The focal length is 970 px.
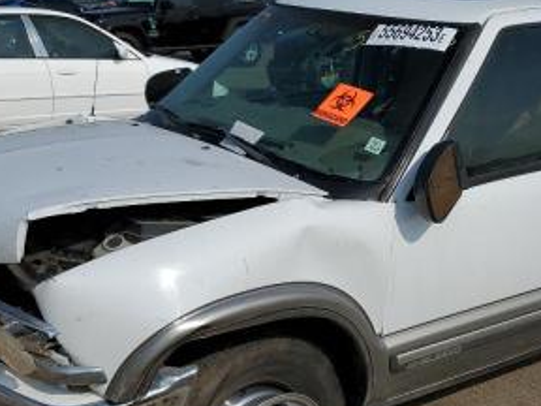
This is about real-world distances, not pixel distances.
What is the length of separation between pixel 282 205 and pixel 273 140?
0.59 m

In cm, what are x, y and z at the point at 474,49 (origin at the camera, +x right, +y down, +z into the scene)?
(79, -59, 370)

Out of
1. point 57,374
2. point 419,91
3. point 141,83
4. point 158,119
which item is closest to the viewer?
point 57,374

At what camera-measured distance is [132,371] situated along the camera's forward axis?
2936mm

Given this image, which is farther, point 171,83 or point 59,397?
point 171,83

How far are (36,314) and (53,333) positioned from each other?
8.8 inches

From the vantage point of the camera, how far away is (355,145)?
3.64m

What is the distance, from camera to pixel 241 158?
146 inches

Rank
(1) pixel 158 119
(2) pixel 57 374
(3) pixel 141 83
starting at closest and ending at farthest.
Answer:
(2) pixel 57 374
(1) pixel 158 119
(3) pixel 141 83

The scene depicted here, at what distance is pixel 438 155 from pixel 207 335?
1010mm

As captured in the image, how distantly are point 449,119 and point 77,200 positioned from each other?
4.53 ft

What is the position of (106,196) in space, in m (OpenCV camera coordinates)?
(-0.52, -0.02, 3.18)

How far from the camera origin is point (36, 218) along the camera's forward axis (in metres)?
3.11

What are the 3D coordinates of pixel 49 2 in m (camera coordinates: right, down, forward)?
(-5.46, -4.98, 25.05)

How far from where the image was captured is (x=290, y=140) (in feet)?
12.5

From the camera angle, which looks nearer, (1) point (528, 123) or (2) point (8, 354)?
(2) point (8, 354)

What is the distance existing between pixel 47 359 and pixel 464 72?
72.1 inches

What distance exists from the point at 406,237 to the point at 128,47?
8137 millimetres

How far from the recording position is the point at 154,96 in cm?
507

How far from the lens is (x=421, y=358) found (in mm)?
3595

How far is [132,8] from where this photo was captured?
20.3m

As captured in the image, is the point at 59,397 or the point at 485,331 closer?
the point at 59,397

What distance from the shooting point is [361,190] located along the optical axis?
3.44 m
